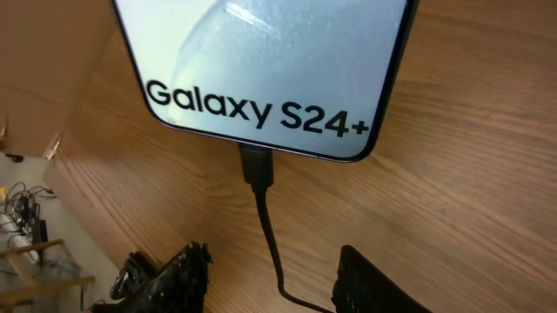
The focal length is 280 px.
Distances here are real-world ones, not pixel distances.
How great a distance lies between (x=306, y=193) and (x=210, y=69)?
36.1cm

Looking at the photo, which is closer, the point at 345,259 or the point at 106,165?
the point at 345,259

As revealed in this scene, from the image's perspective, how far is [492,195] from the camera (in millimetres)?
328

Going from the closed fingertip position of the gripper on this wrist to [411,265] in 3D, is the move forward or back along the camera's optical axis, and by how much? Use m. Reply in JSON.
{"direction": "forward", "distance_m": 0.256}

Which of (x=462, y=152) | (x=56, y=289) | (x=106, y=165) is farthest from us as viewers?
(x=56, y=289)

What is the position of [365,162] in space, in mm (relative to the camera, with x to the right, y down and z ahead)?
(125, 10, 396)

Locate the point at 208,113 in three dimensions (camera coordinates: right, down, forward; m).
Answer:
(-0.021, -0.013, 0.086)

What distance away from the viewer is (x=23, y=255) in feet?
6.84

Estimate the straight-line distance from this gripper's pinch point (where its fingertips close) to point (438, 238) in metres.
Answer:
0.33

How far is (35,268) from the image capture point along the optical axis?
210.7 cm

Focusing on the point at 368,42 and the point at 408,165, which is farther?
the point at 408,165

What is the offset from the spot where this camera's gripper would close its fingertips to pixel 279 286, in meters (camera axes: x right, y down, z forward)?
(0.006, 0.157, 0.315)

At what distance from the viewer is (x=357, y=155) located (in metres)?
0.08

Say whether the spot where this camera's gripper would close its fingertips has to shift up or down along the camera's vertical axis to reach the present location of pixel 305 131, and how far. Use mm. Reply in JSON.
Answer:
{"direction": "up", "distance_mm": 42}

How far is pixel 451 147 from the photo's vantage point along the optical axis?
0.35m

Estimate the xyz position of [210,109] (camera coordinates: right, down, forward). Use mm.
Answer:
(-20, -14, 86)

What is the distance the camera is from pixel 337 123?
3.05 inches

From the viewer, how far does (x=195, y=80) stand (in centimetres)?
8.0

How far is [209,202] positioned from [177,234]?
0.295ft

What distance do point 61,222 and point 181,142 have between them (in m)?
2.16

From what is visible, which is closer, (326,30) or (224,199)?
(326,30)

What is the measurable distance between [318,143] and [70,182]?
30.54 inches

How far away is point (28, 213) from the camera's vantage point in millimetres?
2292

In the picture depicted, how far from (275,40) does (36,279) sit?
2.85 metres

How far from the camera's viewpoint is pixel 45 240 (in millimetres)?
2135

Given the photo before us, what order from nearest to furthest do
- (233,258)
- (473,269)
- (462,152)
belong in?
(473,269) → (462,152) → (233,258)
